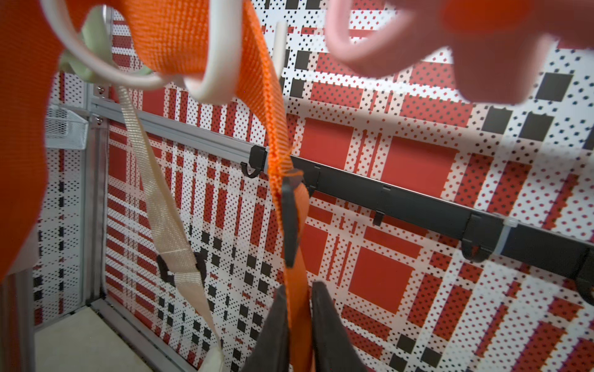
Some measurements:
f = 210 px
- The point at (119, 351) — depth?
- Around 43.3 cm
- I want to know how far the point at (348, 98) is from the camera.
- Around 26.5 cm
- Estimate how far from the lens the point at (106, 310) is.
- Around 51.7 cm
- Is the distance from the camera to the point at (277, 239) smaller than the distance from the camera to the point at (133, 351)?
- Yes
